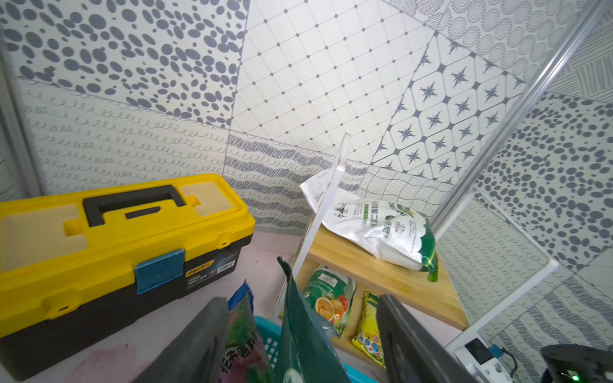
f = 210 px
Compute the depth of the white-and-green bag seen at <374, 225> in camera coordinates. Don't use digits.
Forty centimetres.

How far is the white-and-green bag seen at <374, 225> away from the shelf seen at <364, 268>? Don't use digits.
Eight centimetres.

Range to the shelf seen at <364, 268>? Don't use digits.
Thirty-seven centimetres.

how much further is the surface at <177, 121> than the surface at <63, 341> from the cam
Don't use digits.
Twenty centimetres.

